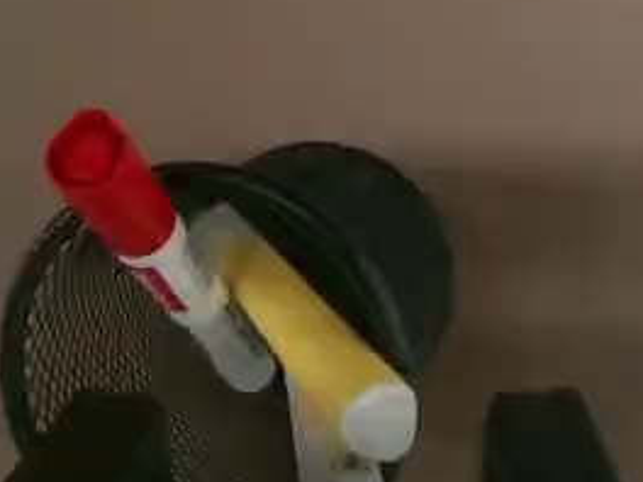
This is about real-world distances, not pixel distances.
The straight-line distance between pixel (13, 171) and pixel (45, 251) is 12 centimetres.
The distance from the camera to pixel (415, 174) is 27 centimetres.
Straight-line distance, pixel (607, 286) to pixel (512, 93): 6 centimetres.
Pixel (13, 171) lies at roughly 31 centimetres from the camera.
